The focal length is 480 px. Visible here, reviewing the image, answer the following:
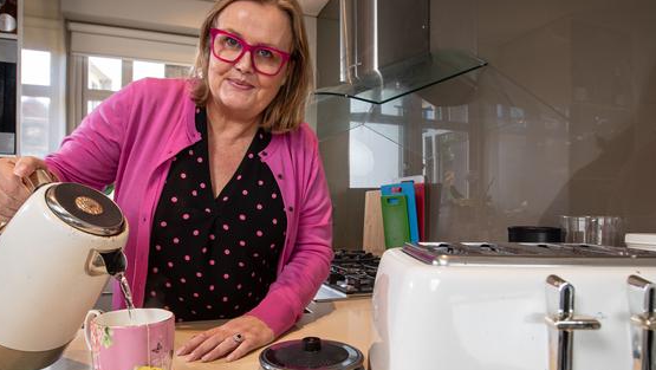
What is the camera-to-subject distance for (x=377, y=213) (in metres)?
2.27

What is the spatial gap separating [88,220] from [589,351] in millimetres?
564

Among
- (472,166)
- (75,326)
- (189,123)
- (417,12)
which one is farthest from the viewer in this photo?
(417,12)

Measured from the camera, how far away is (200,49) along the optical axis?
115cm

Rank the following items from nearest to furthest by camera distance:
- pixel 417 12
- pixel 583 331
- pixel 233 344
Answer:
pixel 583 331, pixel 233 344, pixel 417 12

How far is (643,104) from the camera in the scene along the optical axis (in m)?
0.90

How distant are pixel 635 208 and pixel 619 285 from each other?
0.57m

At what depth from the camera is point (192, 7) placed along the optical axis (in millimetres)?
3176

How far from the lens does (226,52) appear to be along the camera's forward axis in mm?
1005

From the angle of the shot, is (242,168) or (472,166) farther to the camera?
(472,166)

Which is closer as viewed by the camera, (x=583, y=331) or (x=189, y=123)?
(x=583, y=331)

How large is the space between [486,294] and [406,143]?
5.16ft

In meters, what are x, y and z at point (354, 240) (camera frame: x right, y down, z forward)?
(0.14, 0.30, 2.64)

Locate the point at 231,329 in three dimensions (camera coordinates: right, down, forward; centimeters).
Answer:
(-17, 25, 83)

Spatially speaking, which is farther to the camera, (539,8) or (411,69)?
(411,69)

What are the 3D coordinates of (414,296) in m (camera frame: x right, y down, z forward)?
(0.08, 0.10, 0.44)

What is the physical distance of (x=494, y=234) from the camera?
137 cm

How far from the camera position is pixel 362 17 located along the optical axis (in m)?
1.86

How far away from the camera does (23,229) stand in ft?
1.96

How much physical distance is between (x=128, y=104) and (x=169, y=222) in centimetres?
26

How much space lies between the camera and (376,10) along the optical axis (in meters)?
1.79

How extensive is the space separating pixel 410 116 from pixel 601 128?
3.19 feet

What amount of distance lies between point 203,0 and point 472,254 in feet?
10.4
